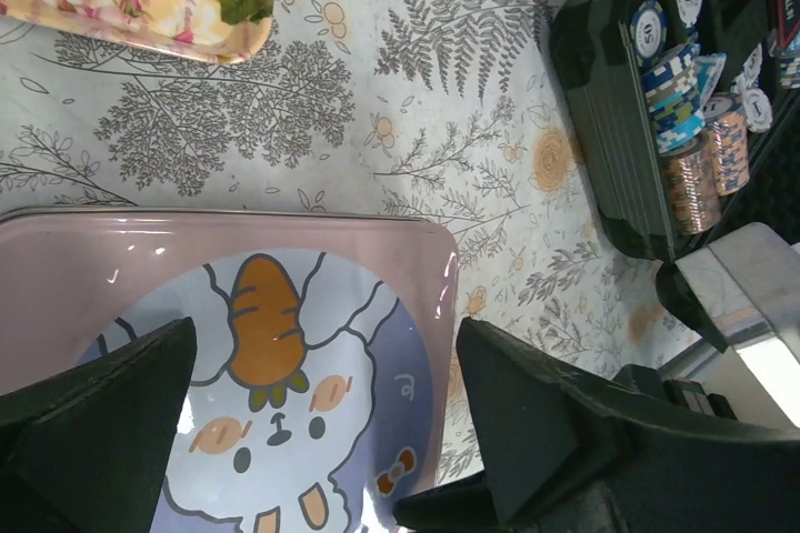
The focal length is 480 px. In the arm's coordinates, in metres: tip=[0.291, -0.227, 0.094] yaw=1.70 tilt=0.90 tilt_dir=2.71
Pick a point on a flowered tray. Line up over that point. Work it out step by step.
Flowered tray: at (181, 28)
Where the gripper would land: (285, 314)
Gap right in the picture ≈ -0.017 m
Gap up in the picture ≈ 0.109 m
Picture right, in the arm's axes = (cos(yaw), sin(yaw)) = (cos(1.70), sin(1.70)) = (-0.129, 0.992)
Picture up, in the arm's axes = (-sin(yaw), cos(yaw)) = (-0.992, -0.129)
Move = gap right × picture right + gap up × picture up = -0.017 × (-0.129, 0.992) + 0.109 × (-0.992, -0.129) = (-0.106, -0.031) m
Goal = tip + move = (0.291, -0.227) + (-0.106, -0.031) = (0.185, -0.258) m
Length of the move = √((-0.106)² + (-0.031)²) = 0.110 m
Lined up already (within 0.02 m)? 0.110 ≥ 0.02, so no
